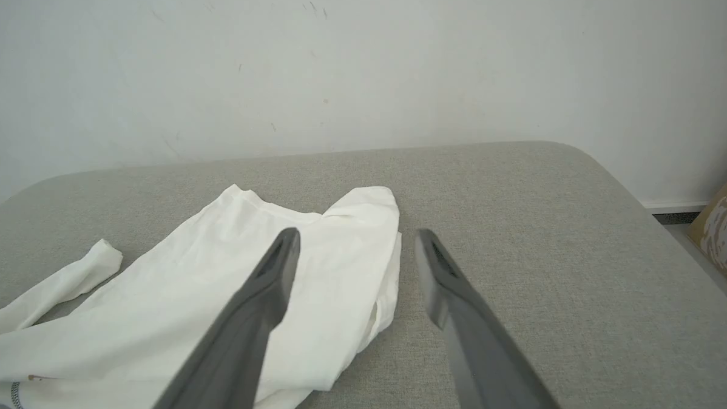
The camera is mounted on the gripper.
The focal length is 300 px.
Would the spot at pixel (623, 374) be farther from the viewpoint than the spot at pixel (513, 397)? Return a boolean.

true

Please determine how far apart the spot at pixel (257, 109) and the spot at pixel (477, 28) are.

about 44.3 centimetres

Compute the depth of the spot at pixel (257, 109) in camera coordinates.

about 61.6 centimetres

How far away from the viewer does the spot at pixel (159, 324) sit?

about 26.9 centimetres

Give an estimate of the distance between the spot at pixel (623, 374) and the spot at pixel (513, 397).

about 26.5 centimetres

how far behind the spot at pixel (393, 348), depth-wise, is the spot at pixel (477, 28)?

about 23.9 centimetres

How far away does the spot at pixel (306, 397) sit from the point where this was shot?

about 23.4 centimetres

